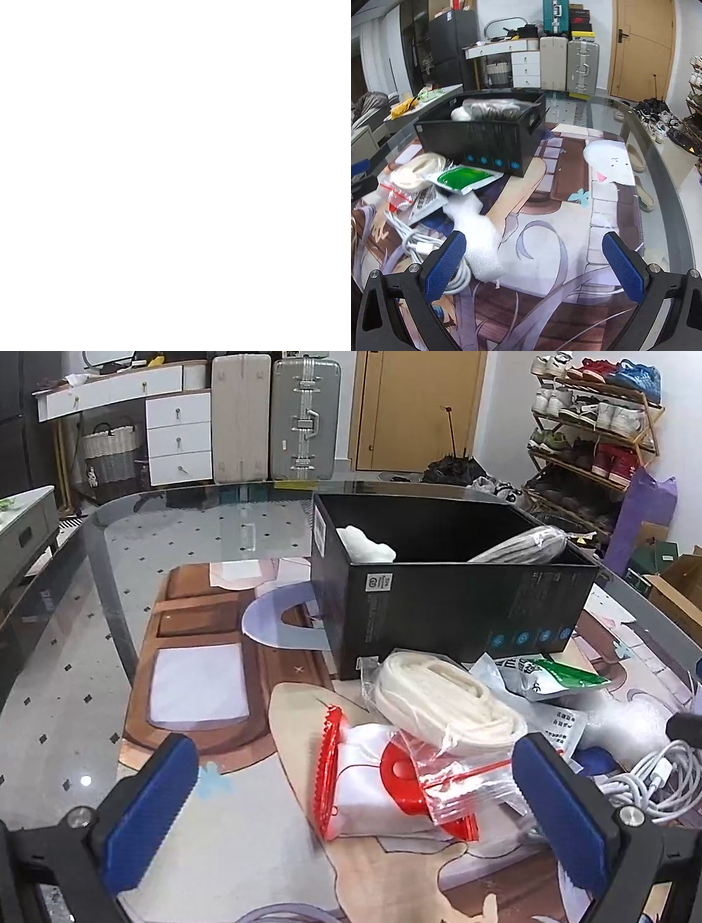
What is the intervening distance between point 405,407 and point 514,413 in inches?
29.47

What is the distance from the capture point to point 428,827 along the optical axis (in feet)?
0.473

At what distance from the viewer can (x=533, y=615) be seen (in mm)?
223

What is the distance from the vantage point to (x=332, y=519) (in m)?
0.272

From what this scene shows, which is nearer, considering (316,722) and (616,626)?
(316,722)

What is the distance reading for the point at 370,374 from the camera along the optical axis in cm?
197.7

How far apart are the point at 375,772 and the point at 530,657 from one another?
0.520ft

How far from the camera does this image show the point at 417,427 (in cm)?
227.1

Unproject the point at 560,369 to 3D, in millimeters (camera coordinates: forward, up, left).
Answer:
(1235, 1258, -992)

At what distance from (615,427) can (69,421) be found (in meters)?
2.814

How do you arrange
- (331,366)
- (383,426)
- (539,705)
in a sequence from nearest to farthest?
(539,705) → (331,366) → (383,426)

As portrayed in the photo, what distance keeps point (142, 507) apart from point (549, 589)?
560 millimetres

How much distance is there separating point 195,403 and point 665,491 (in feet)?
7.064

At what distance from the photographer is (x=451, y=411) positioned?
2.235m

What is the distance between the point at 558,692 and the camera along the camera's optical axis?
6.81 inches

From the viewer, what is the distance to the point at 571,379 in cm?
120.4

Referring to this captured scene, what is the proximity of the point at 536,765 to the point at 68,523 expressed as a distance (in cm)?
221.5

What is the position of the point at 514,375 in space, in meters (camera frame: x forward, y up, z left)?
(1.884, 1.737, -1.086)

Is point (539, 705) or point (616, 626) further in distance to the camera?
point (616, 626)

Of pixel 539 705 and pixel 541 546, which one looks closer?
pixel 539 705

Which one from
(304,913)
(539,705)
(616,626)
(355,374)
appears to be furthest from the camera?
(355,374)

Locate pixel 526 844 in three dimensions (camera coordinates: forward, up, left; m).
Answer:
(0.139, -0.095, -0.080)

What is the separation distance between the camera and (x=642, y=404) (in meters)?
0.976
